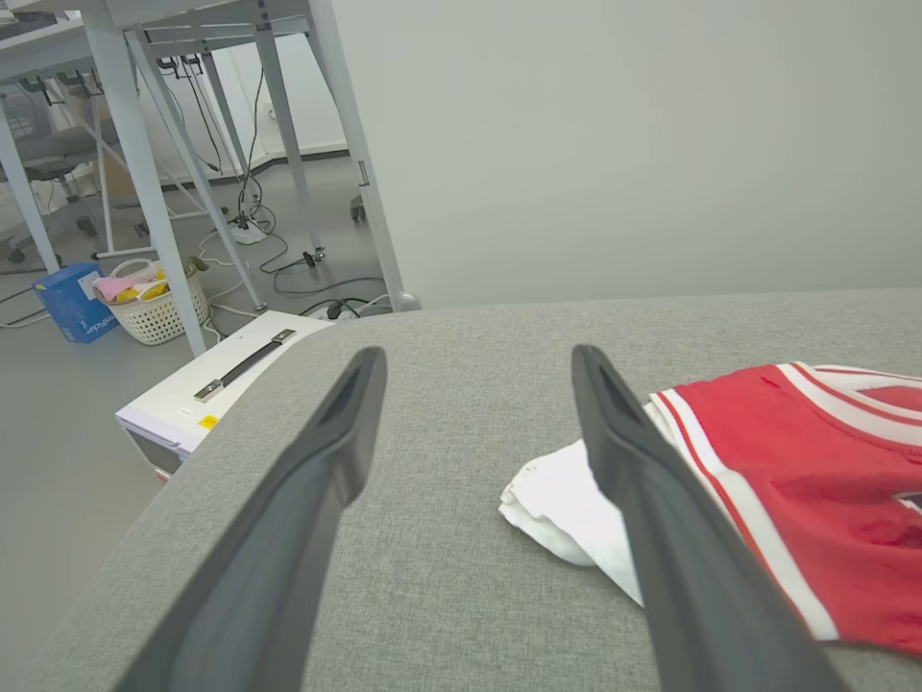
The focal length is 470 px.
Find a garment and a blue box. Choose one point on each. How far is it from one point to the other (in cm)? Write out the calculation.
Garment: pixel (885, 477), depth ≈ 20.0 cm
Blue box: pixel (82, 315), depth ≈ 129.3 cm
Gap across the image ≈ 125.8 cm
Depth gap = 129.3 - 20.0 = 109.3 cm
Distance = sqrt(gap across the image^2 + depth gap^2) = sqrt(125.8^2 + 109.3^2) = 166.6 cm
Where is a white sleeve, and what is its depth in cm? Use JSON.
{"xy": [556, 506], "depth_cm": 22.8}
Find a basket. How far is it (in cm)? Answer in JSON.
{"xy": [150, 320], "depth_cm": 120.8}
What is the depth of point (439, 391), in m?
0.347
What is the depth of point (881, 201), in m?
0.514
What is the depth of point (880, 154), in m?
0.488
